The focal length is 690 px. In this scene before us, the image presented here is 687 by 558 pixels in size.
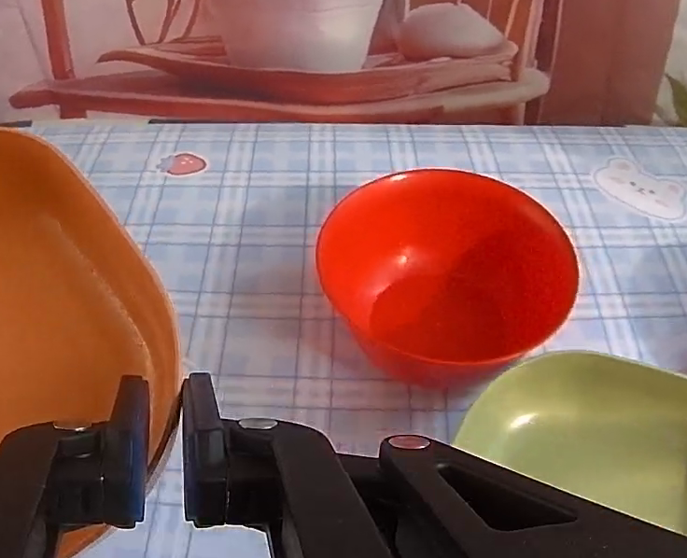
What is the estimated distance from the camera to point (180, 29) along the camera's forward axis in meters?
0.516

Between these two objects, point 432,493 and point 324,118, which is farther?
point 324,118

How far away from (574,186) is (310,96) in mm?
240

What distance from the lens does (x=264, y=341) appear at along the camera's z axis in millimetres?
330

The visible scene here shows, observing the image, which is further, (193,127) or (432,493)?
(193,127)

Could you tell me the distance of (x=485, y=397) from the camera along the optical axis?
264 mm

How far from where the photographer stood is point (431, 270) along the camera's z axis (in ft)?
1.164

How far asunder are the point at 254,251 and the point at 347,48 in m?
0.233

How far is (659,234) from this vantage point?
0.385 m

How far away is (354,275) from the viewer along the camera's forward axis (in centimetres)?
32.8

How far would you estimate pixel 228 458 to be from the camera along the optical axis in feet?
0.326

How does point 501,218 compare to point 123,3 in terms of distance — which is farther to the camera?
point 123,3

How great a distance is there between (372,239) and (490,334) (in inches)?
2.89

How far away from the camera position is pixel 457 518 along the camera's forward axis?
0.245 feet

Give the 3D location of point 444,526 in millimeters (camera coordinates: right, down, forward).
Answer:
(12, 27, 73)

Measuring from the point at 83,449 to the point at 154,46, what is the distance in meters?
0.495

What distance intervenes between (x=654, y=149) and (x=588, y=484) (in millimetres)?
267

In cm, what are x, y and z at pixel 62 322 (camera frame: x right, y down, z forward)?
(-7.2, 1.2, 17.0)

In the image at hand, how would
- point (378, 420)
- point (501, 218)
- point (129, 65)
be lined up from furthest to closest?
point (129, 65), point (501, 218), point (378, 420)

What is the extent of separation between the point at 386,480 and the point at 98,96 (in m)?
0.544

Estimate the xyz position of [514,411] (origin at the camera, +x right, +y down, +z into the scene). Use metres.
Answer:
(0.071, 0.053, 0.273)

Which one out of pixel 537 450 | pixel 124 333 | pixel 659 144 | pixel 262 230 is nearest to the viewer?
pixel 124 333

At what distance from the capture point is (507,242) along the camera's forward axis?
33.6 cm
